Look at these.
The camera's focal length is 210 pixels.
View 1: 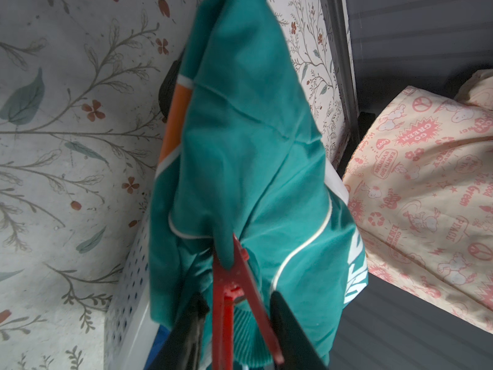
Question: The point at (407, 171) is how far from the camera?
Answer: Approximately 50.6 centimeters.

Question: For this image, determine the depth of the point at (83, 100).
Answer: Approximately 13.9 centimeters.

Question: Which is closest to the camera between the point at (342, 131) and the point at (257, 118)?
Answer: The point at (257, 118).

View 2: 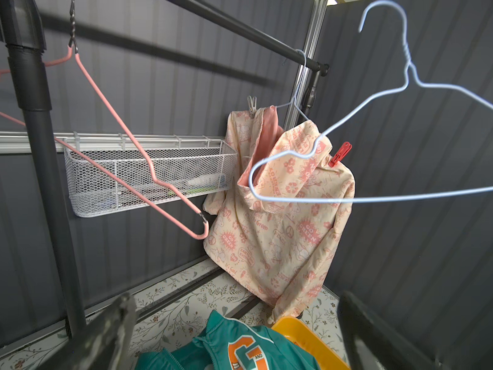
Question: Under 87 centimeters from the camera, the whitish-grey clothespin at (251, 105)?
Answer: Yes.

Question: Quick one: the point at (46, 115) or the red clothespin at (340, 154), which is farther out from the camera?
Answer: The red clothespin at (340, 154).

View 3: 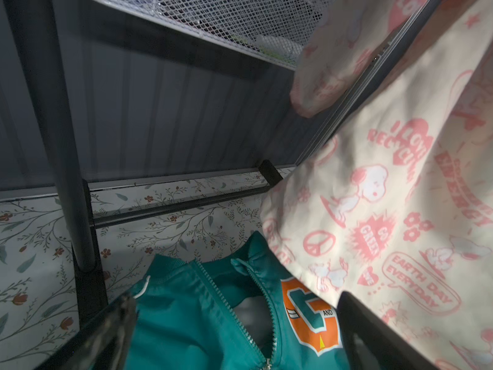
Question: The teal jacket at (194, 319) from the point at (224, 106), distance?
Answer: Approximately 44.2 centimeters.

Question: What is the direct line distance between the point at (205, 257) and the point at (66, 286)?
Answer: Approximately 24.0 centimeters.

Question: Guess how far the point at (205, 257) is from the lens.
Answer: Approximately 45.0 centimeters.

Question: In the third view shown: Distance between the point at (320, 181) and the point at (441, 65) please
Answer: Approximately 10.9 centimeters.

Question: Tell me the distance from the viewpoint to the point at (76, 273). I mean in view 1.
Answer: Approximately 16.3 centimeters.

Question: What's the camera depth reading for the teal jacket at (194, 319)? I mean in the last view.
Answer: Approximately 21.2 centimeters.

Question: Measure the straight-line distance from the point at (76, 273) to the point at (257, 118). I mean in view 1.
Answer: Approximately 19.1 centimeters.

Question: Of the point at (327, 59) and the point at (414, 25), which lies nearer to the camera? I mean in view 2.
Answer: The point at (414, 25).

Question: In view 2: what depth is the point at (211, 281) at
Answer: Approximately 74.7 centimeters.

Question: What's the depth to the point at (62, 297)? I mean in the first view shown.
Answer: Approximately 16.0 centimeters.

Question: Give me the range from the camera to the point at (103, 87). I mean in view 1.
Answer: Approximately 14.5 centimeters.

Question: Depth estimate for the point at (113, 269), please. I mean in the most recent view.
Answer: Approximately 35.7 centimeters.

